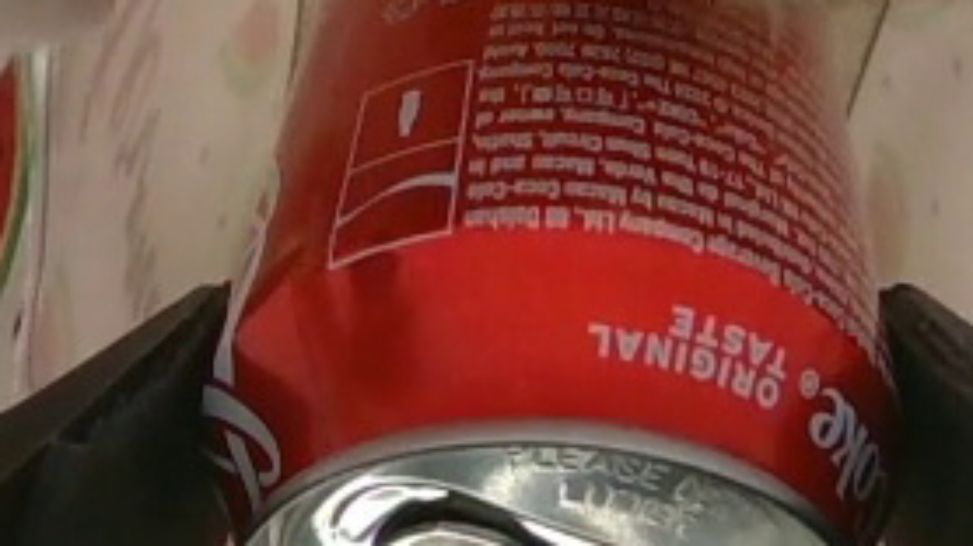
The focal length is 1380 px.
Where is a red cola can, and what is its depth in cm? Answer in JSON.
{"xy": [554, 397], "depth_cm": 10.1}
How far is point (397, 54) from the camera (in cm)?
13.1
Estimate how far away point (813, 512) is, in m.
0.085
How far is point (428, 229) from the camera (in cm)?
11.0
